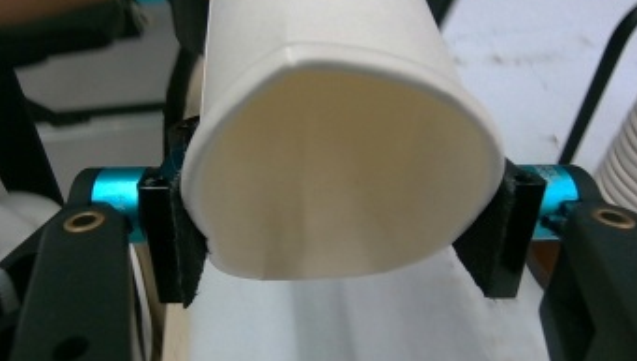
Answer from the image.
Please verify whether the lens is less than 0.7 m from the spot at (518, 38). Answer yes or no.
Yes
0.5 m — is the spot at (516, 146) closer than that to the camera? Answer yes or no.
Yes
I'd like the distance from the camera to the spot at (79, 100). Measure in metres.
Around 1.495 m
Please report the distance between the lens and the spot at (615, 32). Measure in metres.
Around 0.172 m
Now find how far the spot at (79, 100) is from the spot at (497, 103). Measure in metres.
Around 1.599 m
How far away does the spot at (331, 313) sit from the point where this was shot? Measure in metres.
Around 0.207 m
What distance separates the spot at (497, 103) from the camera? Measure in metres.
Around 0.337 m
Please tell me the depth of the spot at (458, 193) as seen from the camera. Measure in metres.
Around 0.089 m
